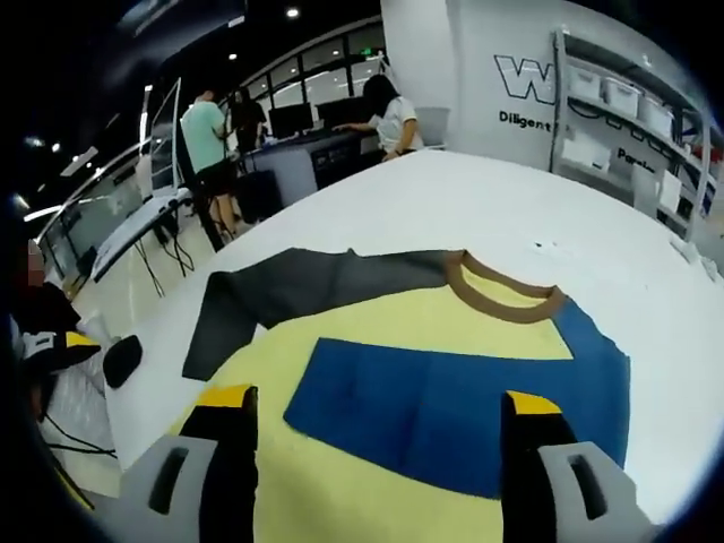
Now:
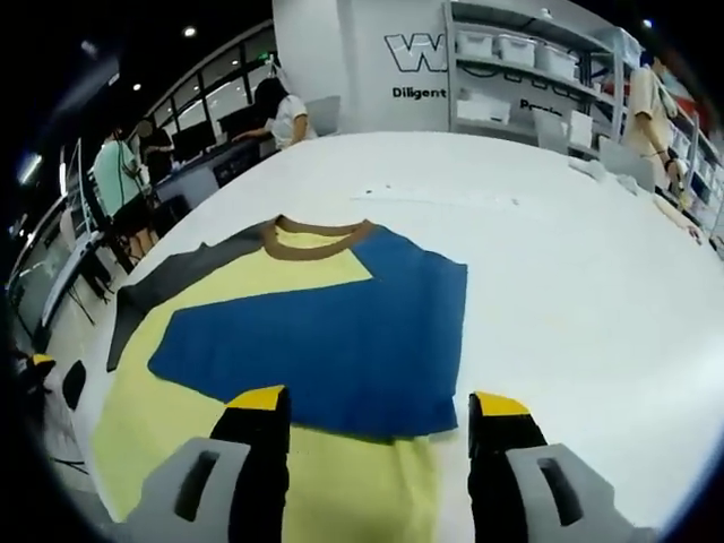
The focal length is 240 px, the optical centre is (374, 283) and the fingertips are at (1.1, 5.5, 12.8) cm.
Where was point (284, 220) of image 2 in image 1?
[470, 257]
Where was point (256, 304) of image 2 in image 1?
[456, 367]
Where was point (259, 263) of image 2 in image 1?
[448, 306]
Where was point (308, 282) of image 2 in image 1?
[515, 350]
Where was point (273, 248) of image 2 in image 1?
[463, 291]
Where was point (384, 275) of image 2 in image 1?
[581, 357]
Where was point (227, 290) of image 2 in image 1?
[407, 332]
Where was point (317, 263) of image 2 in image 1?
[520, 326]
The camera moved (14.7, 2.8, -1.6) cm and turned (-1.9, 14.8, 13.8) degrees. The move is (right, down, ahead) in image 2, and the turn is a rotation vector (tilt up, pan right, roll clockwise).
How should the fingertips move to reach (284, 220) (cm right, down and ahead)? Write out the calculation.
Match in image 1: (470, 257)
Lens distortion: too large to triangulate
Depth ~ 29.9 cm
Right of the camera ~ -12.1 cm
Down from the camera ~ -8.6 cm
From the fingertips = (right, down, depth) - fingertips = (-12.1, -8.6, 29.9) - (1.1, 5.5, 12.8) = (-13.2, -14.1, 17.1) cm
Between the fingers? no
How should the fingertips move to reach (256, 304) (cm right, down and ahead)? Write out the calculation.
Match in image 1: (456, 367)
Lens distortion: too large to triangulate
Depth ~ 20.5 cm
Right of the camera ~ -11.1 cm
Down from the camera ~ 2.0 cm
From the fingertips = (right, down, depth) - fingertips = (-11.1, 2.0, 20.5) - (1.1, 5.5, 12.8) = (-12.2, -3.5, 7.7) cm
Between the fingers? no
